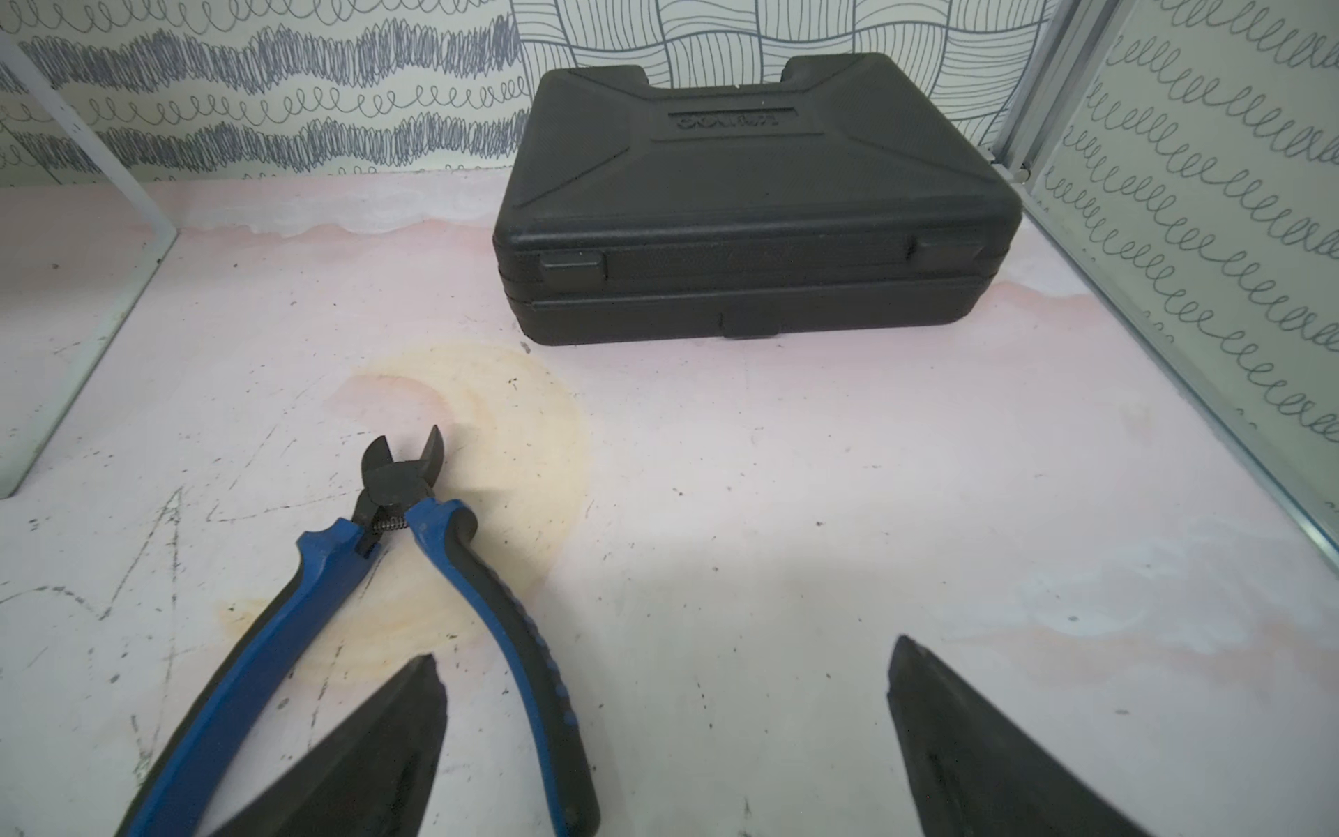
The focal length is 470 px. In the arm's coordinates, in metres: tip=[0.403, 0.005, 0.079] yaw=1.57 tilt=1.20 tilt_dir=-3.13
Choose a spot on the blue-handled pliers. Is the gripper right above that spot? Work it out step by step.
Blue-handled pliers: at (397, 501)
Going straight down, the gripper lands at: (668, 738)
Gap right in the picture ≈ -0.099 m
Gap up in the picture ≈ 0.065 m
Picture right, in the arm's axes = (cos(yaw), sin(yaw)) = (cos(1.57), sin(1.57)) = (0.001, 1.000)
Picture up, in the arm's axes = (-sin(yaw), cos(yaw)) = (-1.000, 0.001)
Move = gap right · picture right + gap up · picture up = -0.099 · (0.001, 1.000) + 0.065 · (-1.000, 0.001) = (-0.065, -0.099) m
New position = tip + move = (0.403, 0.005) + (-0.065, -0.099) = (0.338, -0.094) m
Length of the move = √((-0.065)² + (-0.099)²) = 0.118 m
Lined up (within 0.02 m)? 0.118 ≥ 0.02, so no
